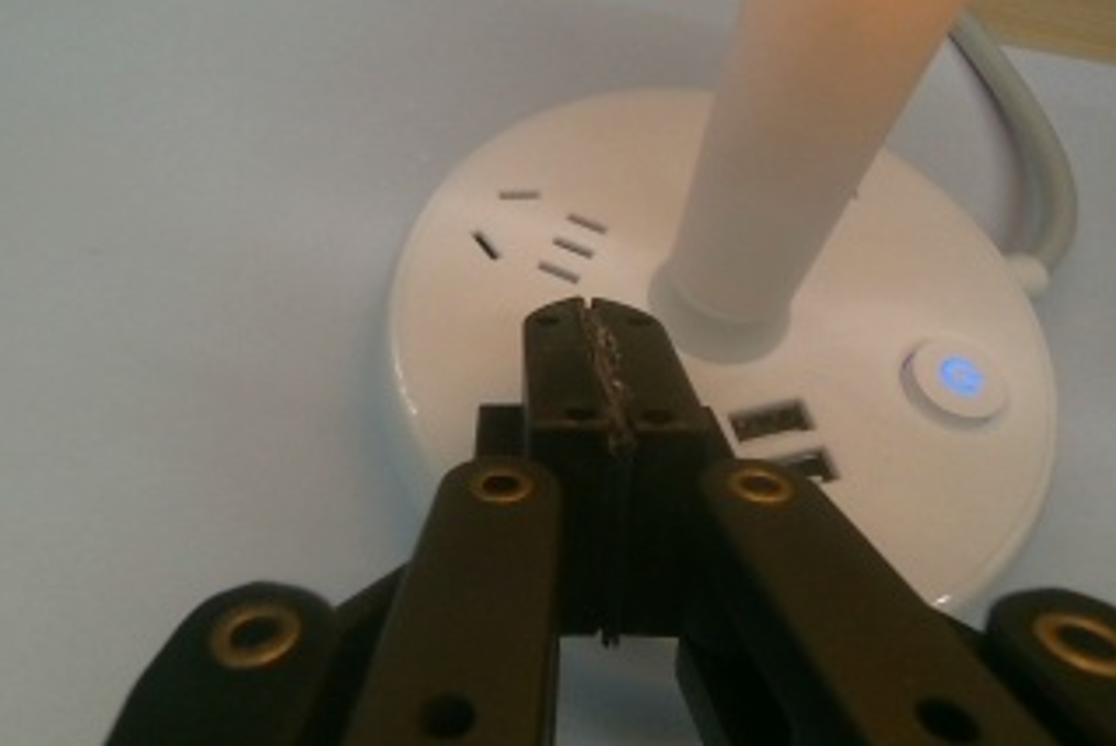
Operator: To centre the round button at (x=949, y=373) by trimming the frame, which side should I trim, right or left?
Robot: Left
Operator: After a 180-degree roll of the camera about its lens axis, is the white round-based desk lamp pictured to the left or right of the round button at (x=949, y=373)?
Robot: Right
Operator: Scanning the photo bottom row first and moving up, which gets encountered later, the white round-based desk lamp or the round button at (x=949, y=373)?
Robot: The white round-based desk lamp
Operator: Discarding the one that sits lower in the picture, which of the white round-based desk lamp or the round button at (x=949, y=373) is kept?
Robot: The white round-based desk lamp
